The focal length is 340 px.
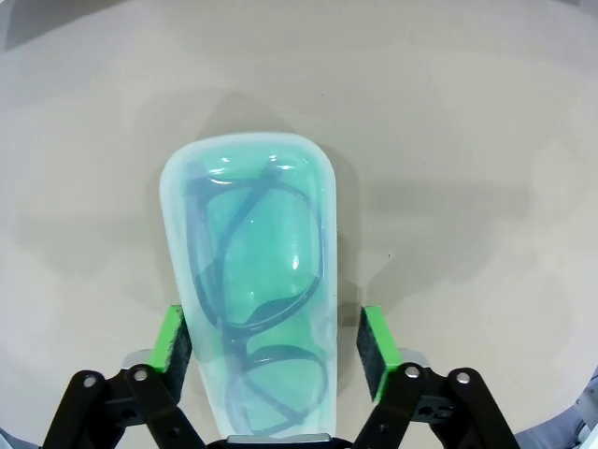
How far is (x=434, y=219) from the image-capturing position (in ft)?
0.47

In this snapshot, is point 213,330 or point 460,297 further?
point 460,297

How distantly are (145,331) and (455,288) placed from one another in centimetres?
16.1

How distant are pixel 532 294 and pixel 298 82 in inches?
6.63

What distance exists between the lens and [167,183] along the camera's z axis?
0.382 ft

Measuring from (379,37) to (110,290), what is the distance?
169 millimetres

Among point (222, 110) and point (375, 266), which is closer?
point (222, 110)

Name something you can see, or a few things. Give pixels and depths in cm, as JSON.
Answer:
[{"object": "mint green case", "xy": [247, 271], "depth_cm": 12.5}]

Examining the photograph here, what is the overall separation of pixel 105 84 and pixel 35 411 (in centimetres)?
26.6

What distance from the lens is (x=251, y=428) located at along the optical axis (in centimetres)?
14.7

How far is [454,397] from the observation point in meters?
0.09

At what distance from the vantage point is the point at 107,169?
0.427 feet

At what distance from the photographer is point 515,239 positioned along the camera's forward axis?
0.485ft

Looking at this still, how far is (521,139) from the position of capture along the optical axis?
131 mm

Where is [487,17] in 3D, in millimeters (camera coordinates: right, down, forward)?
(83, -95, 112)

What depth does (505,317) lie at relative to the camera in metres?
0.16

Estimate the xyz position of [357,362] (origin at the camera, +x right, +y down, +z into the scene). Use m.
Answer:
(0.031, 0.070, 0.168)
